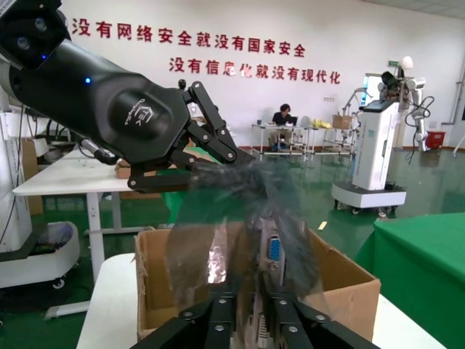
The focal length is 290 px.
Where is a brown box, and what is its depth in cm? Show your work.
Location: (341, 121)
Edges: (333, 121), (351, 122)
Span in pixels = √((351 - 333)² + (122 - 121)²) = 18 px
Physical span ≈ 34.7 cm
Distance = focal length × physical span / span in pixels = 290 × 34.7 / 18 = 559.1 cm
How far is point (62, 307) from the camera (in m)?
1.464
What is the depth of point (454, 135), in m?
6.928
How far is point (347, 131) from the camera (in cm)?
581.7
